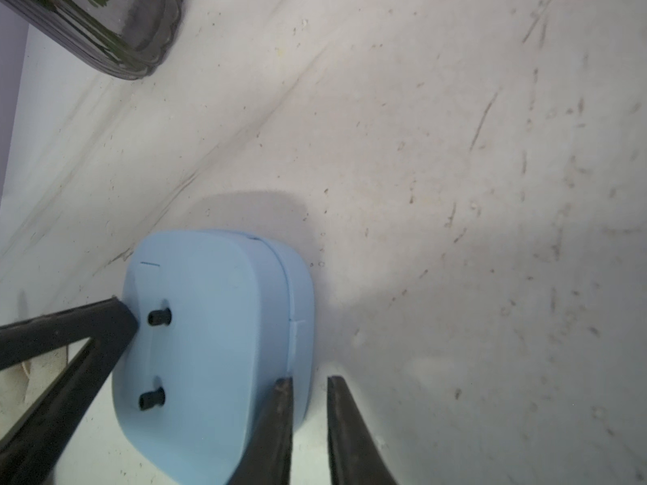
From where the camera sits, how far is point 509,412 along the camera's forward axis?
0.295 feet

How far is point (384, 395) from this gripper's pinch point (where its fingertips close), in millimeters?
31

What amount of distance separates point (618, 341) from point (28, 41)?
2.336 ft

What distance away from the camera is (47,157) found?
30.1 centimetres

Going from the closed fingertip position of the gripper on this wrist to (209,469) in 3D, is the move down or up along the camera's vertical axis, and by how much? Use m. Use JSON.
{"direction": "down", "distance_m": 0.025}

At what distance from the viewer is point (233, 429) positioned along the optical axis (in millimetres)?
90

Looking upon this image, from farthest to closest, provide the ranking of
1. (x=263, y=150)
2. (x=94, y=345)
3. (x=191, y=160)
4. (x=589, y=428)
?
(x=191, y=160) → (x=263, y=150) → (x=94, y=345) → (x=589, y=428)

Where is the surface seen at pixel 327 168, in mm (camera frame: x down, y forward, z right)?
(-32, 125, 2)

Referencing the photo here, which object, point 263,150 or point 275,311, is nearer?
point 275,311

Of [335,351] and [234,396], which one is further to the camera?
[335,351]

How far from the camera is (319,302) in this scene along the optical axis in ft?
0.399

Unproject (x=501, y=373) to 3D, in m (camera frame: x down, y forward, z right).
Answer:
(0.039, 0.092, 0.057)

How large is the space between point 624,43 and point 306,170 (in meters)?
0.110

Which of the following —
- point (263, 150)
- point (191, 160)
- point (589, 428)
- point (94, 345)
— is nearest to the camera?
point (589, 428)

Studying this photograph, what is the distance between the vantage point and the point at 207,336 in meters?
0.099

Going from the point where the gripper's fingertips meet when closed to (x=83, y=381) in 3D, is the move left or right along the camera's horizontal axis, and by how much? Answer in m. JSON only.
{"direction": "left", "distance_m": 0.085}

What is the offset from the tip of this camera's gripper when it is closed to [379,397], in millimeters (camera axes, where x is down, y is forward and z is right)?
(7, 11, 27)

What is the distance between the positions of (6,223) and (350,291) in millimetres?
517

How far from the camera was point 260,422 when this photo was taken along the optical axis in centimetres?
7.2

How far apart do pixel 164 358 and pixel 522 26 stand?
0.580ft

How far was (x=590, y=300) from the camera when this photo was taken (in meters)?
0.084

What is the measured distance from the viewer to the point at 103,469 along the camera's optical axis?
0.185 meters

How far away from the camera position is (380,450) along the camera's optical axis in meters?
0.106

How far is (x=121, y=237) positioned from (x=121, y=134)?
3.37 inches

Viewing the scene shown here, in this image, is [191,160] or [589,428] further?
[191,160]

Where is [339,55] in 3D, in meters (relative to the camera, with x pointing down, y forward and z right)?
(-0.083, 0.128, 0.007)

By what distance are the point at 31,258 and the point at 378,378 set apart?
0.403 m
